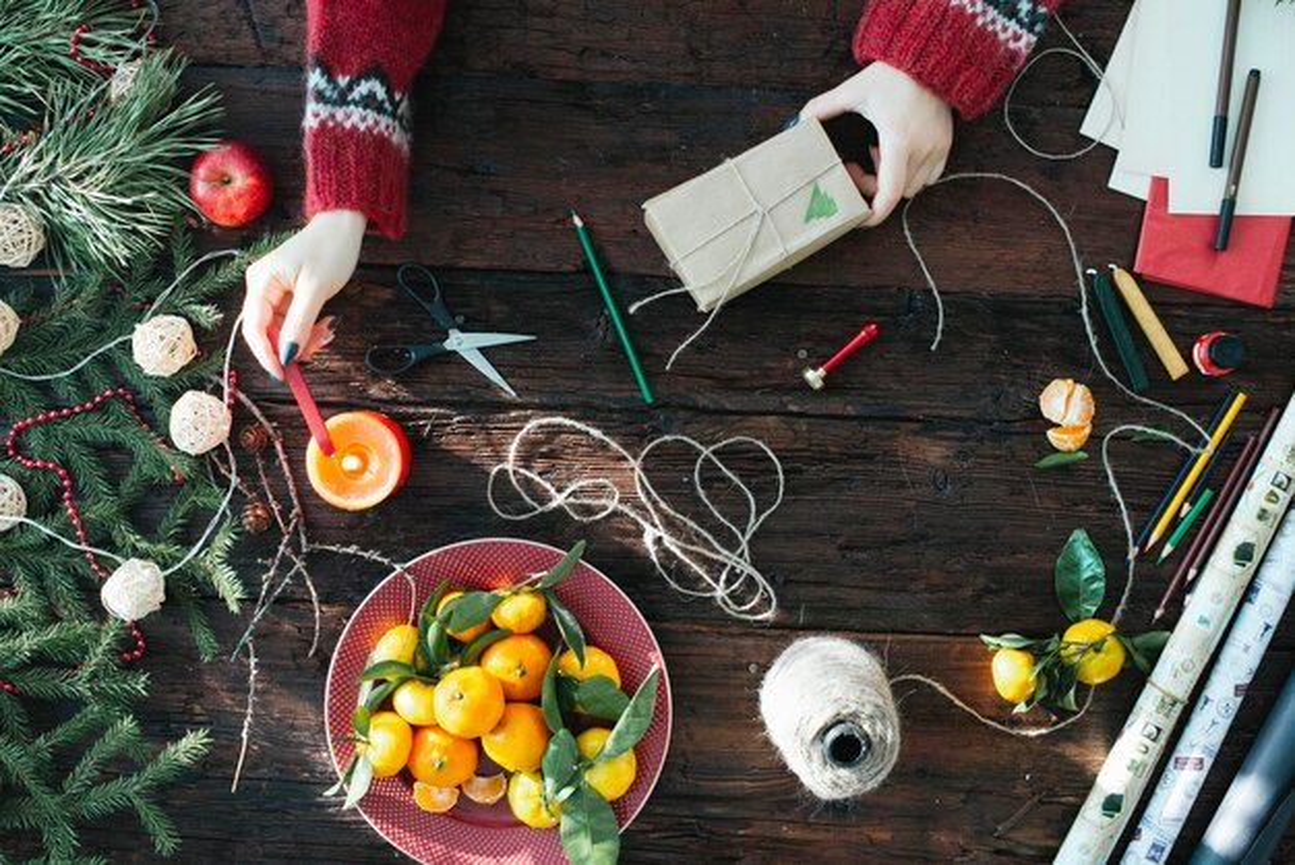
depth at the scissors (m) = 1.44
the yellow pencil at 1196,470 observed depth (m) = 1.45
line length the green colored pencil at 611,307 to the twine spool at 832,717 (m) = 0.39
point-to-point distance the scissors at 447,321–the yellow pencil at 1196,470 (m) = 0.64
